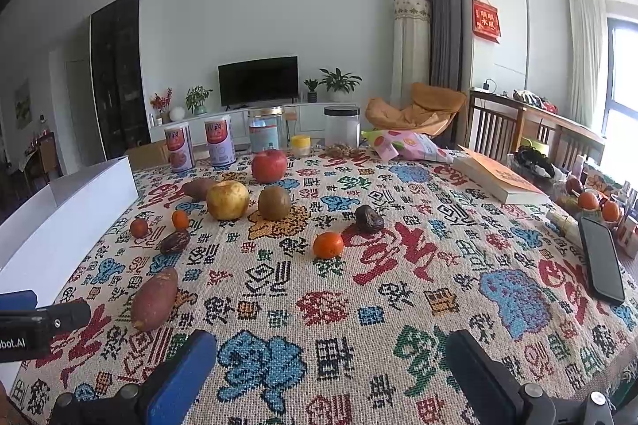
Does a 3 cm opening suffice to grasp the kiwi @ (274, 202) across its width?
No
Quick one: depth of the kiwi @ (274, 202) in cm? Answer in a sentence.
Relative to the camera, the kiwi @ (274, 202) sits at a depth of 35.5 cm.
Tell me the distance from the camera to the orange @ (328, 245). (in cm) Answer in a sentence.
The orange @ (328, 245) is at a depth of 29.5 cm.
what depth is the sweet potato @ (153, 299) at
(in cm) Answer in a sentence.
In camera coordinates, the sweet potato @ (153, 299) has a depth of 20.7 cm.
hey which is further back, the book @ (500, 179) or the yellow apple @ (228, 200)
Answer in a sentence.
In this photo, of the book @ (500, 179) and the yellow apple @ (228, 200), the more distant one is the book.
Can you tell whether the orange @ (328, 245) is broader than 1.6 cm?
Yes
